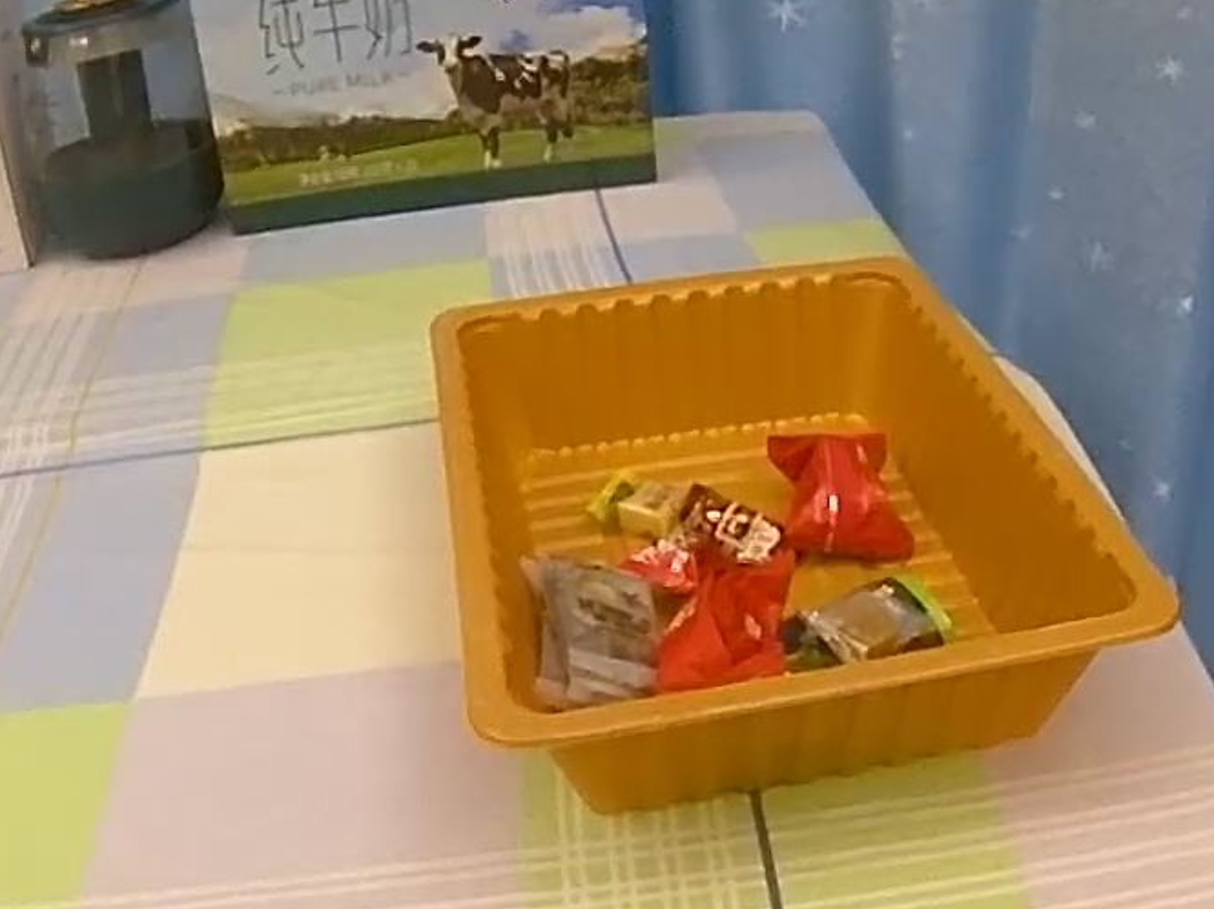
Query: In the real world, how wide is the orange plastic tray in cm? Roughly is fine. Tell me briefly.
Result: roughly 22 cm
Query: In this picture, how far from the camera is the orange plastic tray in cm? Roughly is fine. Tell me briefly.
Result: The orange plastic tray sits about 59 cm away.
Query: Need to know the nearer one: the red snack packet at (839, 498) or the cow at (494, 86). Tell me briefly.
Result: The red snack packet is nearer the lens.
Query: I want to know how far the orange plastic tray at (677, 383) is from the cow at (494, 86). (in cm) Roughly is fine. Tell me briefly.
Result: approx 32 cm
